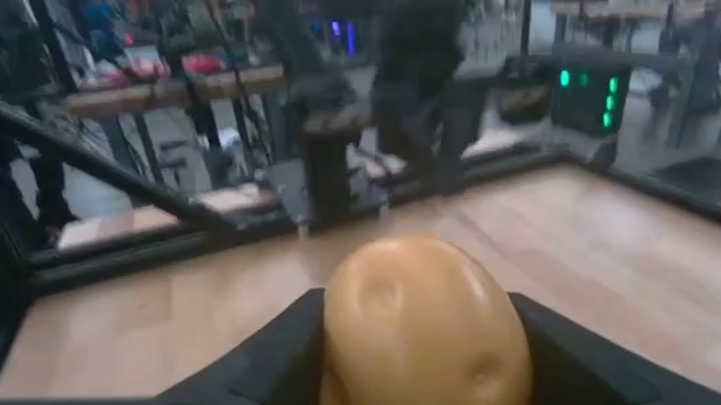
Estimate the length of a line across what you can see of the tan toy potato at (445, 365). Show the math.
True size ~ 3.9 cm
Edge pixels: (326, 365), (530, 365)
Size in pixels = 530 - 326 = 204 px
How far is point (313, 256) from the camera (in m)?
0.502
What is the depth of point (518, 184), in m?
0.626
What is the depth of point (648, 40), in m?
2.993
